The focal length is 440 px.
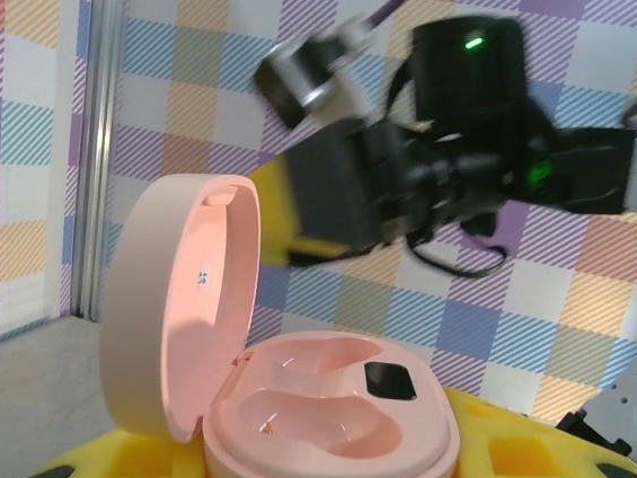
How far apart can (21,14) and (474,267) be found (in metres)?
0.752

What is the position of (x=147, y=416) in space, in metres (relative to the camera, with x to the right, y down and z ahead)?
(-0.023, 0.024, 0.060)

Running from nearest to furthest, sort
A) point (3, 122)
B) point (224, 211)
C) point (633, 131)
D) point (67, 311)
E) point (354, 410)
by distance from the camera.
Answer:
point (354, 410) < point (224, 211) < point (633, 131) < point (3, 122) < point (67, 311)

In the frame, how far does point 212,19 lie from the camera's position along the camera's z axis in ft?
2.415

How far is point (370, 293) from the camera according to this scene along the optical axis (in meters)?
0.741

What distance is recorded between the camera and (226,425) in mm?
64

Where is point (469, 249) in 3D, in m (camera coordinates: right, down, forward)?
(0.241, 0.017, 0.700)

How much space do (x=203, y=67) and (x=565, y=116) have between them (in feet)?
1.889

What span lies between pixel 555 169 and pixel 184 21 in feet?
2.244

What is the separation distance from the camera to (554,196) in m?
0.268

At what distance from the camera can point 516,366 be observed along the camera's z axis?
27.77 inches

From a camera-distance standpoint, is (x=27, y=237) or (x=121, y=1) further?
(x=121, y=1)

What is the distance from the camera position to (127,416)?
61 millimetres

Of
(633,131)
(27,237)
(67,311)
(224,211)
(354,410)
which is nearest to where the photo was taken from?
(354,410)

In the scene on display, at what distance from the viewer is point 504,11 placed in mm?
644

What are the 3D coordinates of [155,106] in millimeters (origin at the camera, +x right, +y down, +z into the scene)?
(-282, -229, 776)

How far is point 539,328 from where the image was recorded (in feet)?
2.271

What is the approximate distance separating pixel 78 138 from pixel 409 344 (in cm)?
66.8

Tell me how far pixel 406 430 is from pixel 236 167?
730mm

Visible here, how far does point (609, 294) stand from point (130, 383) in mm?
774

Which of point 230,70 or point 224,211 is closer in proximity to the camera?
point 224,211

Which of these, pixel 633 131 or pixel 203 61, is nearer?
pixel 633 131

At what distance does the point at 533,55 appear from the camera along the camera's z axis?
642 mm
